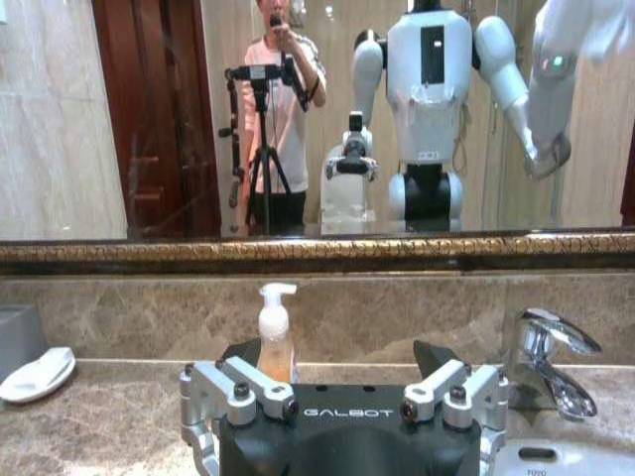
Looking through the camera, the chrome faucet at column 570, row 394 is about 380mm away.
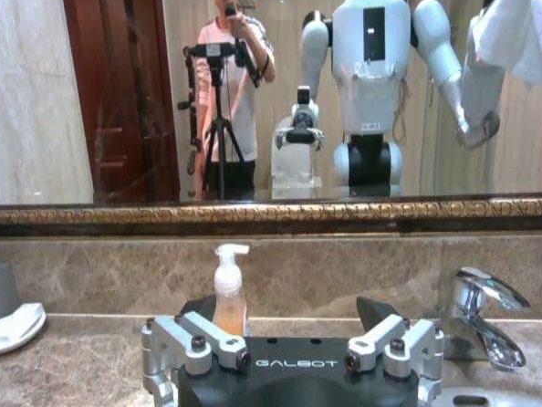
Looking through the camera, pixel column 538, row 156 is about 1734mm away.
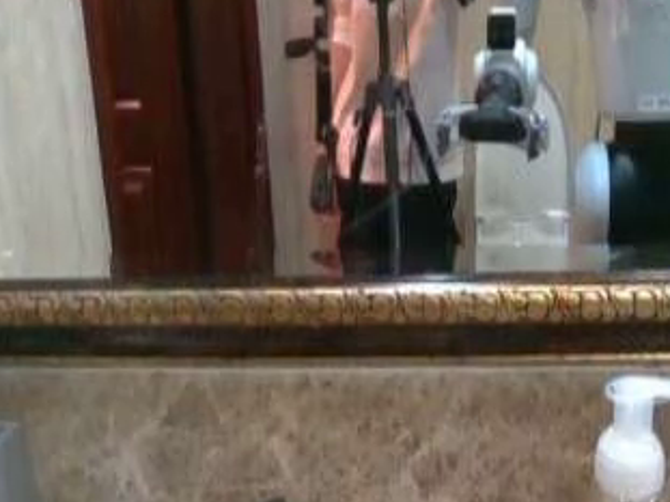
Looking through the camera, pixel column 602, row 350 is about 530mm away.
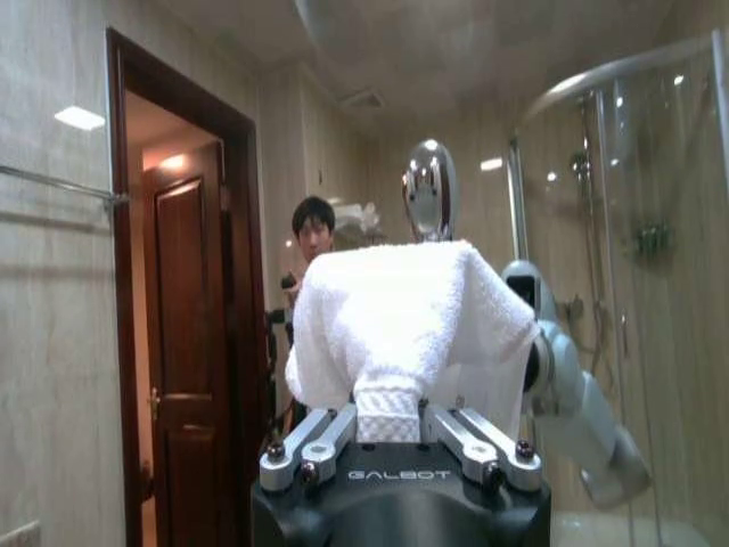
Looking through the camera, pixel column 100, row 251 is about 1306mm away.
